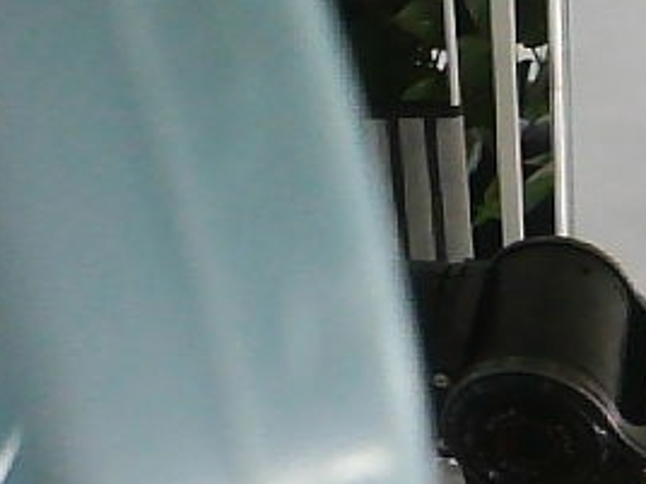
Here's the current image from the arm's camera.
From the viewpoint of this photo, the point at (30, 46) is 59mm away.
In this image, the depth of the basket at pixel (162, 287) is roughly 61mm.
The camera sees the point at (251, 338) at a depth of 65mm.
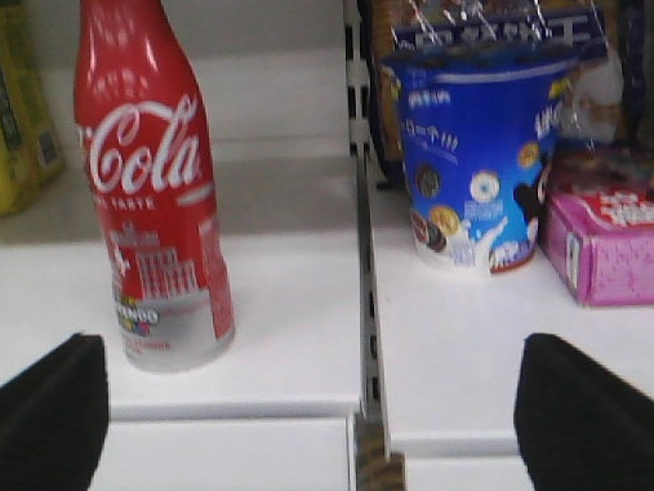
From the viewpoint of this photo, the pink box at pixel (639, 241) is 291mm away.
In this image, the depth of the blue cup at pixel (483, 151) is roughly 309mm.
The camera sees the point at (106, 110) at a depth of 235mm.
